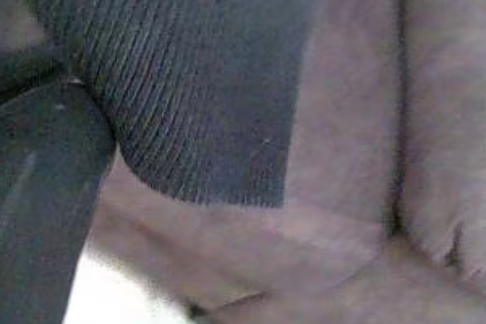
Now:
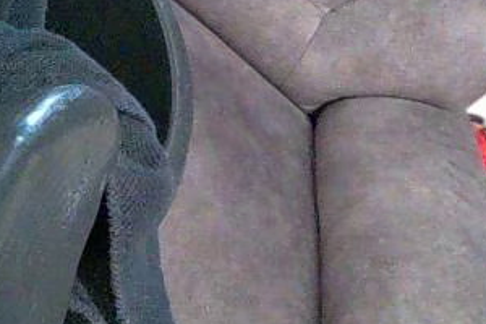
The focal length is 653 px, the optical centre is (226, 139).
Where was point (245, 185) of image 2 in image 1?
[332, 15]
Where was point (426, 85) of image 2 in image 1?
out of view
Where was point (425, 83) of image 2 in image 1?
out of view
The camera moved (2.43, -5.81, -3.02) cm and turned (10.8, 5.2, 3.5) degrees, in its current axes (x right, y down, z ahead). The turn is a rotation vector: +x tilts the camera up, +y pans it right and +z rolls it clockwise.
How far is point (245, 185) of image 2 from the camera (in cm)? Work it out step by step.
In image 1: (332, 15)
Lens distortion: small
Without the rotation = (332, 15) rotated by (-10.8, -5.2, -3.5) degrees = (267, 136)
Shift in y = 136 - 185 = -49 px
Pixels from centre = 136 - 139 = -3 px
Depth = (focal length × move down - pixels from centre × move ahead) / shift = (653 × (-5.81) - (-3) × (-3.02)) / (-49) = (-3793.93 - 9.06) / (-49) = -3802.99 / (-49) = 77.6 cm
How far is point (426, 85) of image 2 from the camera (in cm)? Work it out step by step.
In image 1: out of view, so can't triangulate
Depth ≈ 101.1 cm
